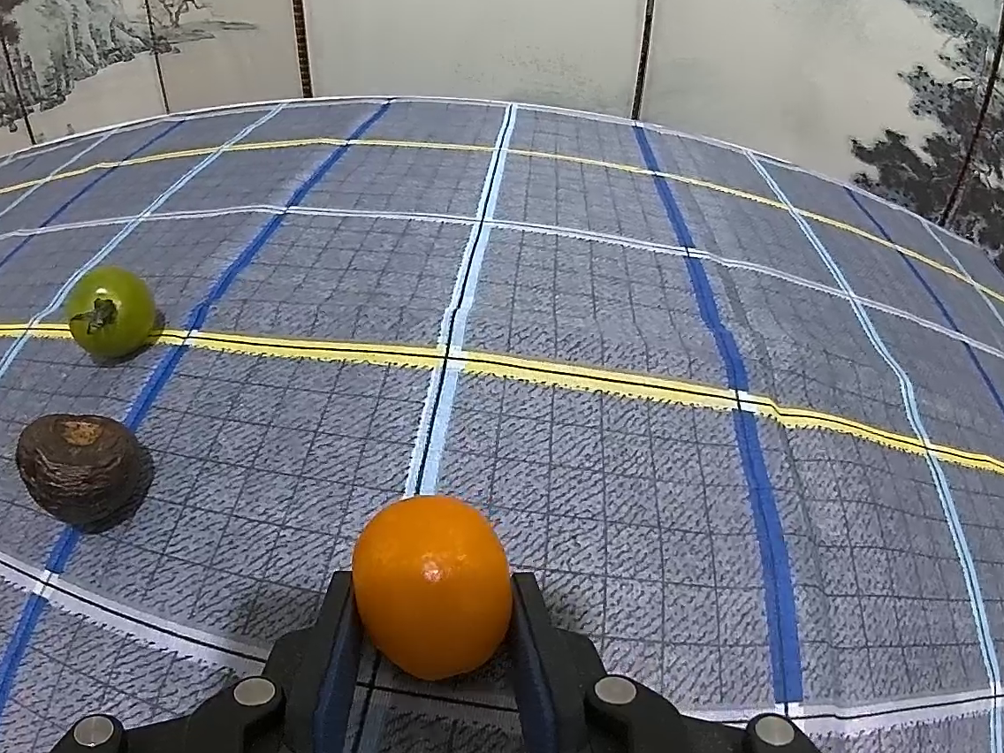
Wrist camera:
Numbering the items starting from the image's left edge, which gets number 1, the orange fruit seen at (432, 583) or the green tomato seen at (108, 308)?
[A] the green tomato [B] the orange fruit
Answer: [A] the green tomato
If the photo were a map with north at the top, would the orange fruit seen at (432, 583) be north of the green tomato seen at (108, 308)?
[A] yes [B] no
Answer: [B] no
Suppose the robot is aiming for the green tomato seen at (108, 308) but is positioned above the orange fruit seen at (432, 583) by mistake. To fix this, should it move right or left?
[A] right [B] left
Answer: [B] left
